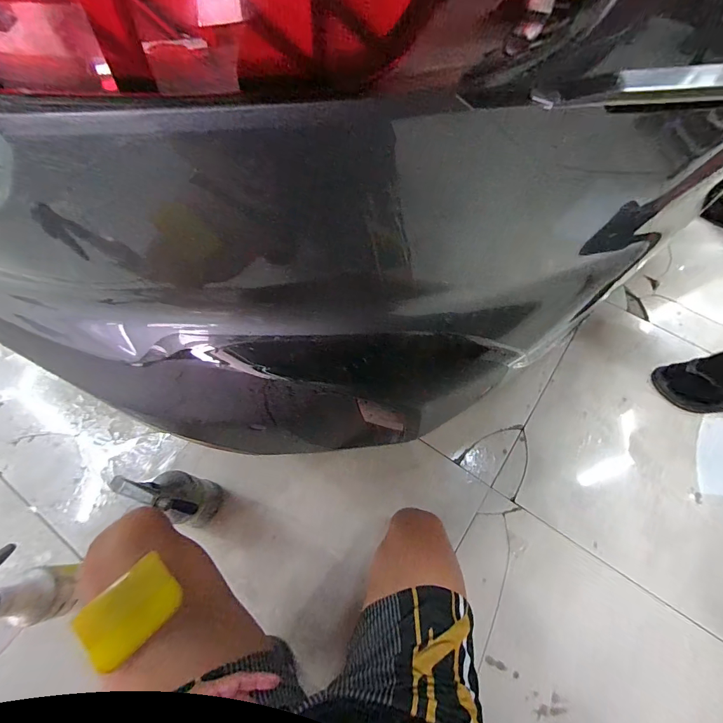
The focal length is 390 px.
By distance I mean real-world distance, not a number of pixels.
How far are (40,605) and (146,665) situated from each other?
0.332 meters

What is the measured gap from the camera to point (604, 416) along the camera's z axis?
0.910 meters

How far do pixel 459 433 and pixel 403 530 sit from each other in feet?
0.860

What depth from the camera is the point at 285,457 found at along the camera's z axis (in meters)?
0.842

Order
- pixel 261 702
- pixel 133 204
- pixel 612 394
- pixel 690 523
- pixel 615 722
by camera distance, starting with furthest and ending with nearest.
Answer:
1. pixel 612 394
2. pixel 690 523
3. pixel 615 722
4. pixel 261 702
5. pixel 133 204

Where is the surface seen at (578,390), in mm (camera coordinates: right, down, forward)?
(528, 70, 938)

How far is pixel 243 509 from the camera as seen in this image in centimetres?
81.4

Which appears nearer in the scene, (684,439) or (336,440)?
(336,440)

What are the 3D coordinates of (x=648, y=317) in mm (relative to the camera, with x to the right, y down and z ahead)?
(773, -119, 1038)

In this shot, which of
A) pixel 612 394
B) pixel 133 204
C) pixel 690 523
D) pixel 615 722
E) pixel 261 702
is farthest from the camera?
pixel 612 394

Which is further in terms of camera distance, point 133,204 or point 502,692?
point 502,692

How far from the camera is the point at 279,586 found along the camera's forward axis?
2.471 ft

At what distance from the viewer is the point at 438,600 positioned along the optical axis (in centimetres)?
56.8

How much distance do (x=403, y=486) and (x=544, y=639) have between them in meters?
0.376

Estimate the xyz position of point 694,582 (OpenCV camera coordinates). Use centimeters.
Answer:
(65.4, 43.4, 75.8)

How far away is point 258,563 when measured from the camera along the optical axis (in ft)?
2.530

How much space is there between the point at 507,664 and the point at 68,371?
2.797 feet

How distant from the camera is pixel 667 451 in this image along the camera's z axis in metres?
0.880

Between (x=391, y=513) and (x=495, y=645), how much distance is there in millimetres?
298

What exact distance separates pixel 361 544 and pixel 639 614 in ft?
1.727

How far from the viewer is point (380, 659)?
520 millimetres

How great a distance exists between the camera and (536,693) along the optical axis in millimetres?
690

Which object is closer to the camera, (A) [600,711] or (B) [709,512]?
(A) [600,711]
